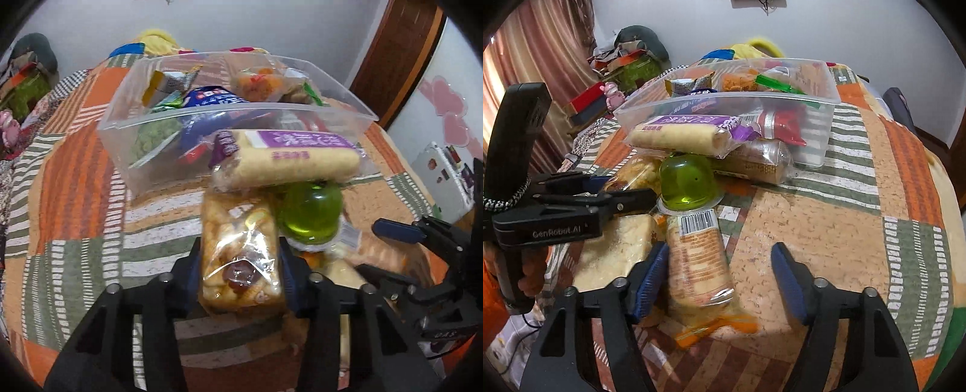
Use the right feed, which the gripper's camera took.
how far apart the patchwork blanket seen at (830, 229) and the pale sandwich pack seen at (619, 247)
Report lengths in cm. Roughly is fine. 15 cm
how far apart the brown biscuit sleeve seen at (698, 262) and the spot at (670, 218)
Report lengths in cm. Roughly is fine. 4 cm
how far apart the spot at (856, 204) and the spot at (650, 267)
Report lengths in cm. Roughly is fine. 16 cm
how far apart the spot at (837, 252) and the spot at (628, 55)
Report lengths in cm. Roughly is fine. 187 cm
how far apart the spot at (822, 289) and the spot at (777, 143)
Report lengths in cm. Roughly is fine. 11 cm
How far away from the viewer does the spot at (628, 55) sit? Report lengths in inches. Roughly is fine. 44 in
